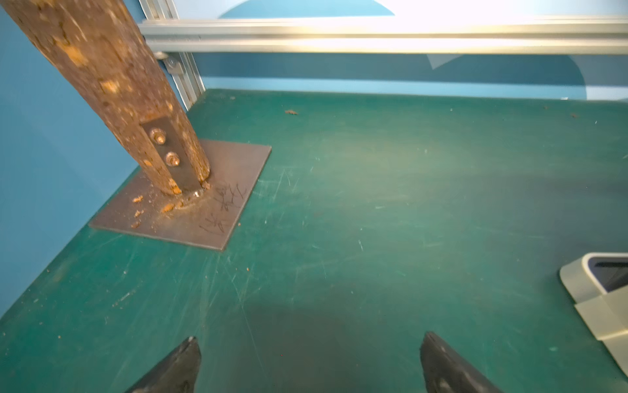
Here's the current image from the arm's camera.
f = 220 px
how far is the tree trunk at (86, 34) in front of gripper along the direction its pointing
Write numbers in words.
four inches
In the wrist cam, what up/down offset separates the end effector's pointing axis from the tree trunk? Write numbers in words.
up: five inches
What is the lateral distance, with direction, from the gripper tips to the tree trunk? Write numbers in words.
left: five inches
